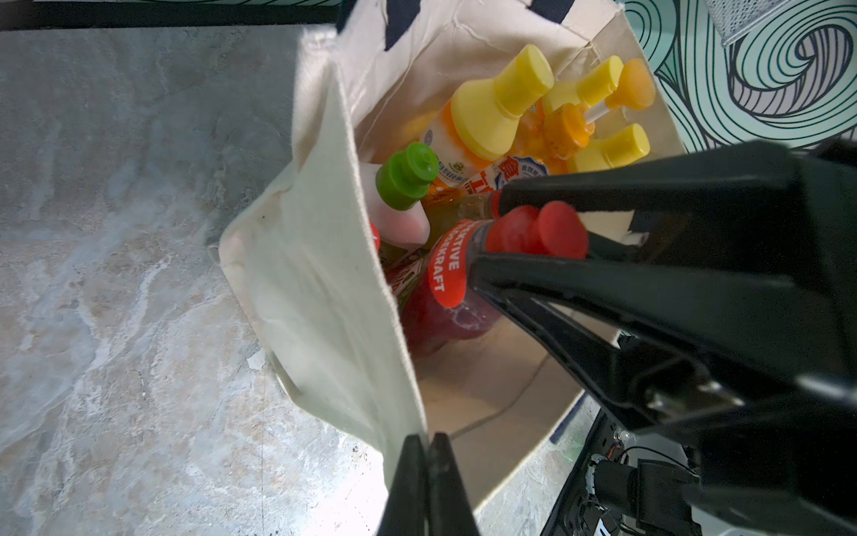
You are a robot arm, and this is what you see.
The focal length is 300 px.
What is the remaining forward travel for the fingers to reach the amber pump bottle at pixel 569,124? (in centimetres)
20 centimetres
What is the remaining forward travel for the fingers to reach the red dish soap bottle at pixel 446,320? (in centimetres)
8 centimetres
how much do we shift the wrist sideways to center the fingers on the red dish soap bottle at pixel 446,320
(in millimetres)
right: 13 millimetres
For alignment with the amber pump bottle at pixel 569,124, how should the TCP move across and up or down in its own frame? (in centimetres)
right: 12 centimetres and up: 8 centimetres
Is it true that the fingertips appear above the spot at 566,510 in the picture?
yes
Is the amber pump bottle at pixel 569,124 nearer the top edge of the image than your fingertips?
yes
